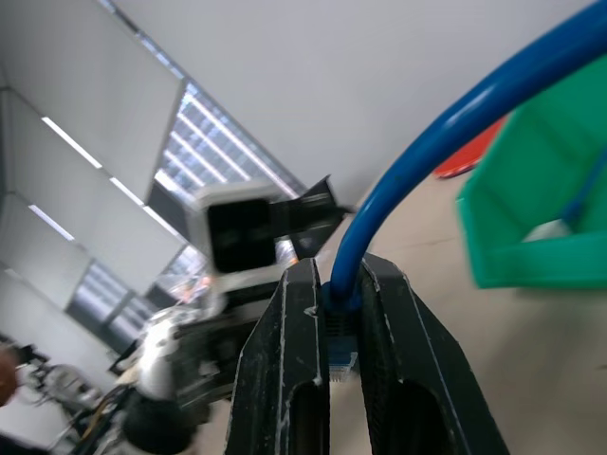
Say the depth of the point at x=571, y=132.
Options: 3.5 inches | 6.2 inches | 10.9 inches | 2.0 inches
10.9 inches
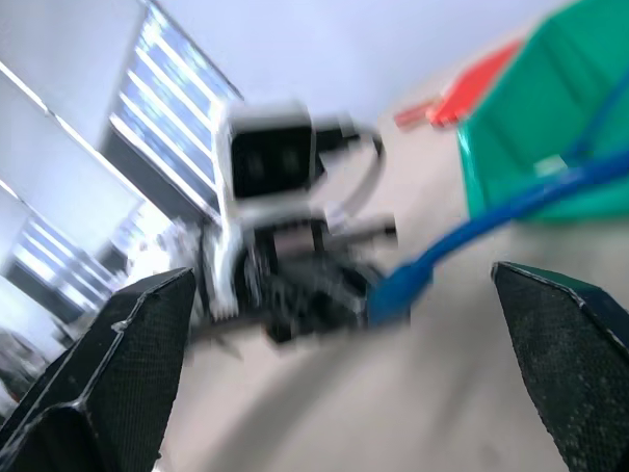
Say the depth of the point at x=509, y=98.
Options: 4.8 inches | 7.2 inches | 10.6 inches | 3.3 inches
10.6 inches
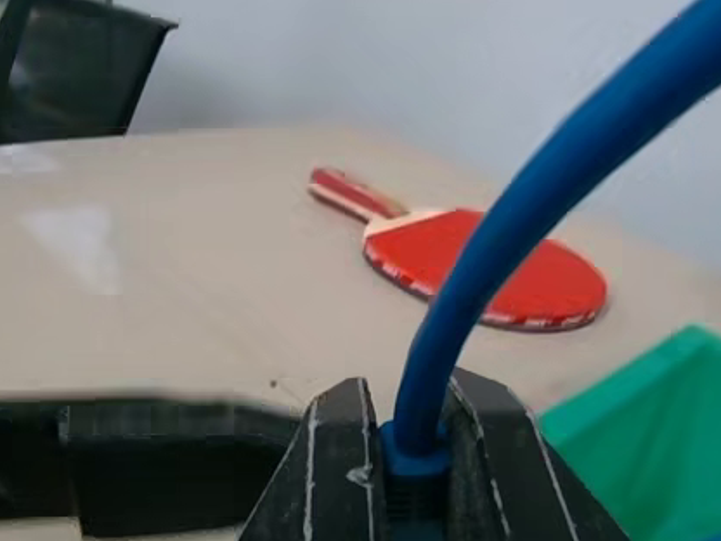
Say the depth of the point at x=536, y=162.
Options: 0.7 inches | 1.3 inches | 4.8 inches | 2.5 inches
2.5 inches
